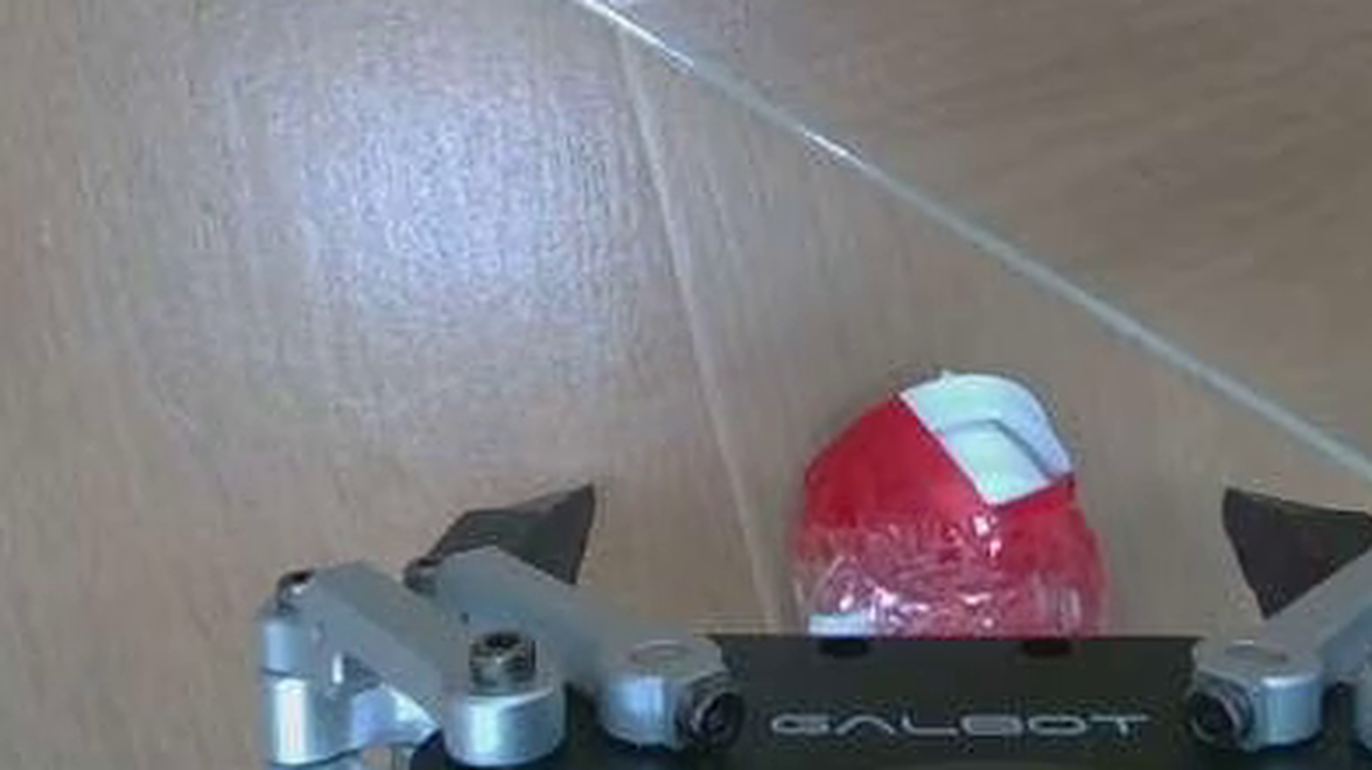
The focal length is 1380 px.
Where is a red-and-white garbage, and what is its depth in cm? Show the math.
Position in the image: (946, 516)
Endpoints: (803, 505), (1083, 505)
Apparent size = 1083 - 803 = 280 px
Physical size ≈ 4.7 cm
Distance = focal length × physical size / apparent size = 1380 × 4.7 / 280 = 23.2 cm
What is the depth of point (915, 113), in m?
0.259
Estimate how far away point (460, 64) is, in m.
0.247
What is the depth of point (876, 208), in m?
0.257
